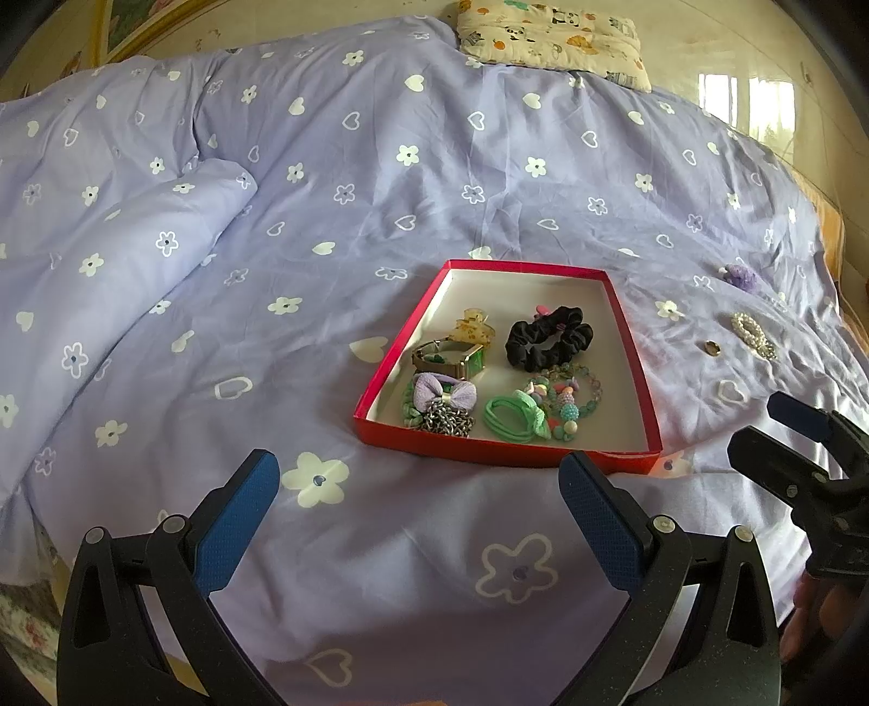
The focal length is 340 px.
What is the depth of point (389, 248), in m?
0.491
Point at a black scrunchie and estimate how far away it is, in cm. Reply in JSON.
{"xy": [577, 334], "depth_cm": 27.6}
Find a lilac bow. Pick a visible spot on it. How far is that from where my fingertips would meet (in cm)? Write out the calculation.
Where the fingertips would meet: pixel (418, 445), depth ≈ 13.1 cm
Lilac bow: pixel (427, 390), depth ≈ 24.5 cm
Ahead = object depth − fingertip depth = 24.5 − 13.1 = 11.4 cm
Right of the fingertips ≈ 0.6 cm
Down from the fingertips ≈ -1.1 cm
Straight-line distance = √(ahead² + right² + down²) = √(11.4² + 0.6² + (-1.1)²) = 11.5 cm
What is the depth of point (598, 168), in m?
0.521
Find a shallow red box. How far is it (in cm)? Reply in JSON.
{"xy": [623, 437], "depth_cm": 20.5}
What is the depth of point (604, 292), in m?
0.356
